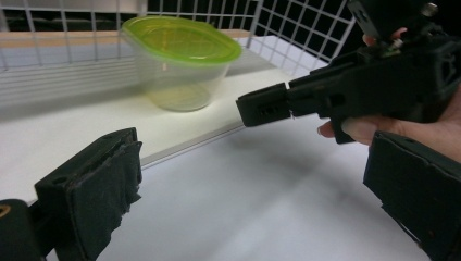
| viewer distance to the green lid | 9.7 inches. |
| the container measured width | 3.8 inches. |
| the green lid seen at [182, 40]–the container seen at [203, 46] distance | 0.9 inches. |
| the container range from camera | 9.8 inches. |
